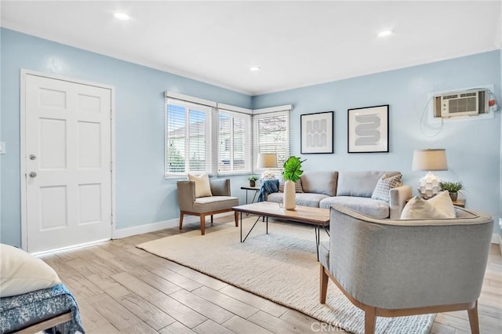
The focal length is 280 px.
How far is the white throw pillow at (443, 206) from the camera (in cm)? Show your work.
Edge pixels: (438, 192), (454, 218)
True size ≈ 17.9 cm
Size in pixels = √((454 − 438)² + (218 − 192)²) = 31 px
Distance from the camera = focal length × true size ÷ size in pixels = 280 × 17.9 ÷ 31 = 161.7 cm
